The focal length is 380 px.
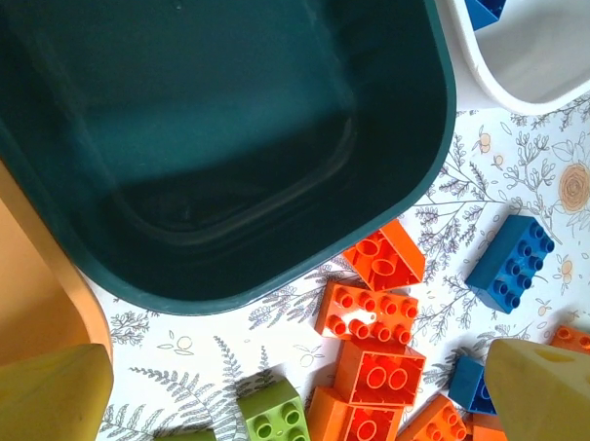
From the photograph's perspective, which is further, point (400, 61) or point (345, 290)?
point (345, 290)

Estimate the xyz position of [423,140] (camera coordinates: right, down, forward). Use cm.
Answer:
(5.8, -3.6, 17.2)

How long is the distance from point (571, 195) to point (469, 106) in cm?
16.6

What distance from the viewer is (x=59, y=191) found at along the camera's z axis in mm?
121

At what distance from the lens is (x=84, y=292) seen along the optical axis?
0.117 meters

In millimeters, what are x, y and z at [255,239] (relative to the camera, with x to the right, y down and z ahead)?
(-19, 9, 180)

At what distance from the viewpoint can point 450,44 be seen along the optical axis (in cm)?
16.8

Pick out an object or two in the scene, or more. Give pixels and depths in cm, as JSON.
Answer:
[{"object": "dark teal container", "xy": [221, 131], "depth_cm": 18.9}, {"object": "orange container", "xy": [16, 278], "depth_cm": 16.1}]

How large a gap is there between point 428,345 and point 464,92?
167 mm

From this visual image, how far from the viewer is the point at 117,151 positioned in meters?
0.172

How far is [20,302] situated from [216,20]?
157mm

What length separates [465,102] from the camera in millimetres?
202

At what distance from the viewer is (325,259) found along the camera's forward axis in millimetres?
148

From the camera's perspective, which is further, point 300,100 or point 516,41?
point 516,41

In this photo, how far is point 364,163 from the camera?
19.9cm

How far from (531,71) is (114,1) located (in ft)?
0.770

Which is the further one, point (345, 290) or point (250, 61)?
point (345, 290)

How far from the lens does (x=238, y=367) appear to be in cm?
21.0
